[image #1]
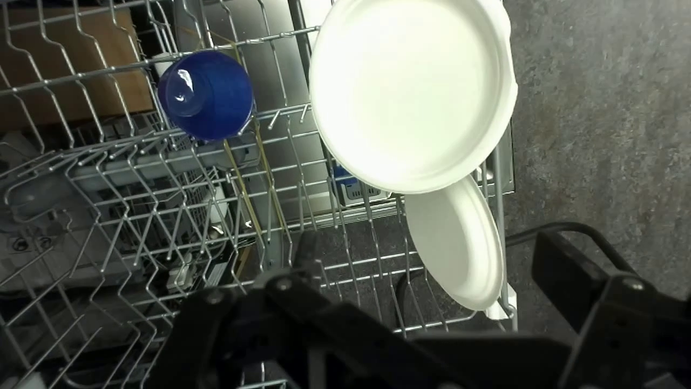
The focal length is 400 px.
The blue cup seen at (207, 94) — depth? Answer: 0.343 metres.
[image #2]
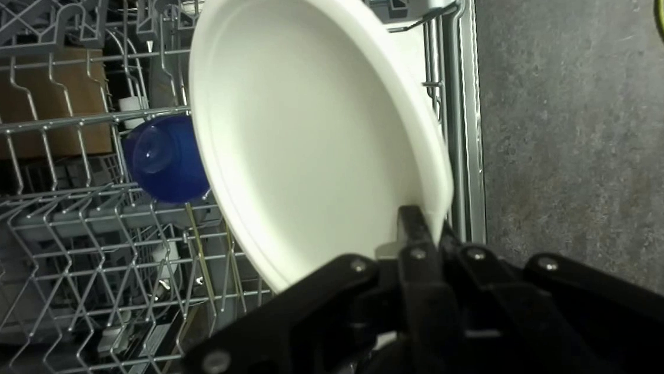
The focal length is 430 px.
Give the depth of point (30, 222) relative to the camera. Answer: 0.454 metres.
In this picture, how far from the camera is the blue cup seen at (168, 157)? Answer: 0.367 metres.
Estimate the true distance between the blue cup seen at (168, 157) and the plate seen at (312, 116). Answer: 0.209 metres.
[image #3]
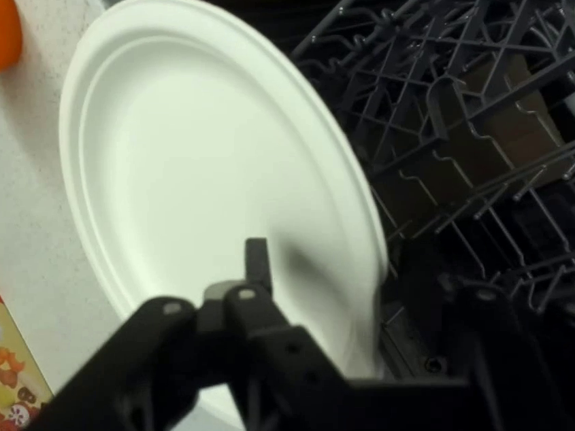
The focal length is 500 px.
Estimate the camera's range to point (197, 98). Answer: 0.171 metres.
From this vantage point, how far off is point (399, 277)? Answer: 0.164 metres.
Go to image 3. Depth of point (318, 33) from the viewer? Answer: 0.286 metres.
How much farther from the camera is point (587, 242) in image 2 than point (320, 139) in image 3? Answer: 1.033 metres.
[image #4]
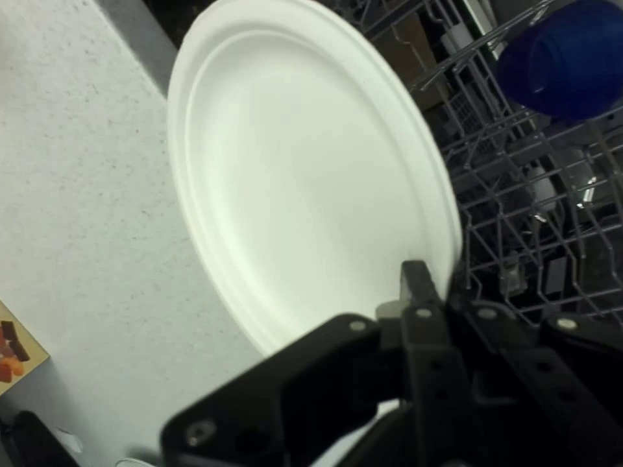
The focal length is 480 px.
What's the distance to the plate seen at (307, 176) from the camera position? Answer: 0.198 metres.
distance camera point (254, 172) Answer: 0.223 metres.
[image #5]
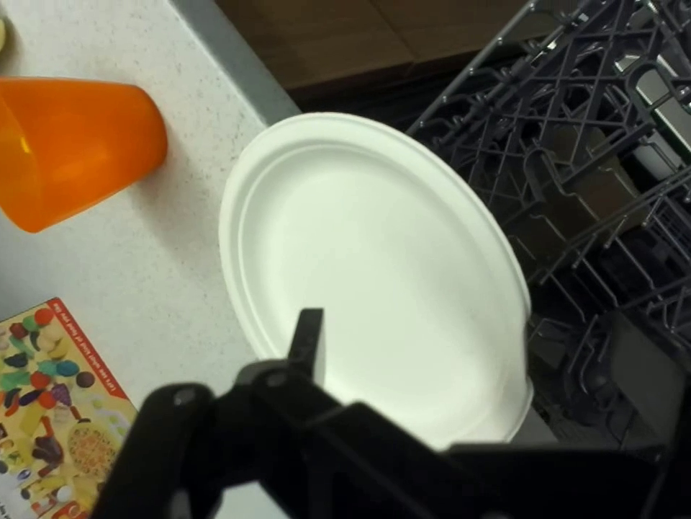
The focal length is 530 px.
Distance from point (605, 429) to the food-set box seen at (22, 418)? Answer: 0.527 metres.
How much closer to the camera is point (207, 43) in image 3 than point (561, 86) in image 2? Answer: 0.934 metres.
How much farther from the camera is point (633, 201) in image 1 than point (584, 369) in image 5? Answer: 0.694 metres.
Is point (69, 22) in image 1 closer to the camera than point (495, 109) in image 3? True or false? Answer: False.
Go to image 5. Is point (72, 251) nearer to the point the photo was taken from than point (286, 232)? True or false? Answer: False.
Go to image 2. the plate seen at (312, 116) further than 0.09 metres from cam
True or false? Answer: True.
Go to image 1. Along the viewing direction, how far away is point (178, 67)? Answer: 0.335 metres.
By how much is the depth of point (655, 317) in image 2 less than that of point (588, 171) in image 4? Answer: 0.316 metres.
